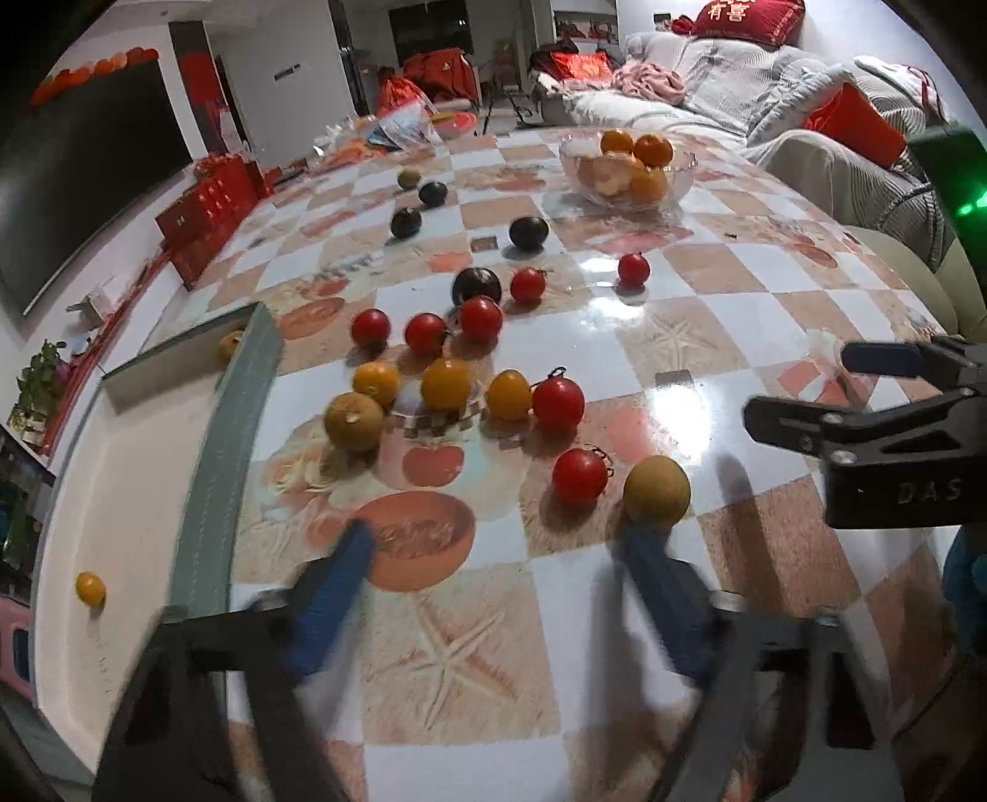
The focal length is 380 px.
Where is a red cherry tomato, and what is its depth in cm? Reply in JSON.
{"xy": [556, 399], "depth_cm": 14.4}
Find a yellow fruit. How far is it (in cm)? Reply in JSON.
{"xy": [355, 419], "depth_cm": 14.4}
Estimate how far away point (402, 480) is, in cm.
15.0
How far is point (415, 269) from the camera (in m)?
0.244
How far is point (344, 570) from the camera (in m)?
0.093
